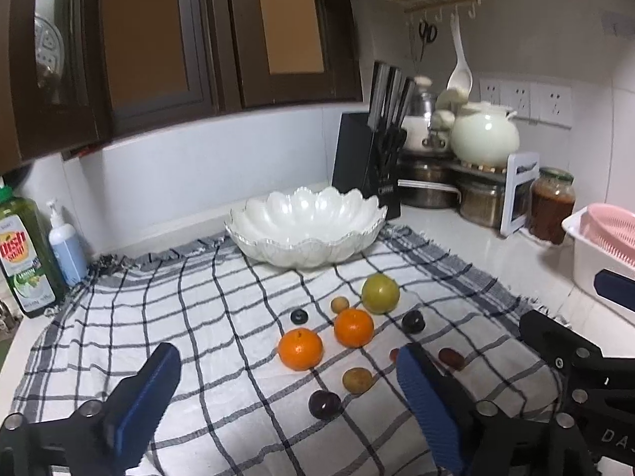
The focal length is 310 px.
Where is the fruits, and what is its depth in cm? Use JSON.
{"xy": [300, 349], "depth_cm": 29.6}
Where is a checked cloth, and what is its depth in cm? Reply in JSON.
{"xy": [202, 323], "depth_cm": 39.5}
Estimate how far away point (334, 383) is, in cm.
28.5
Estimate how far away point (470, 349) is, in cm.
28.9
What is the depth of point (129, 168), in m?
0.537
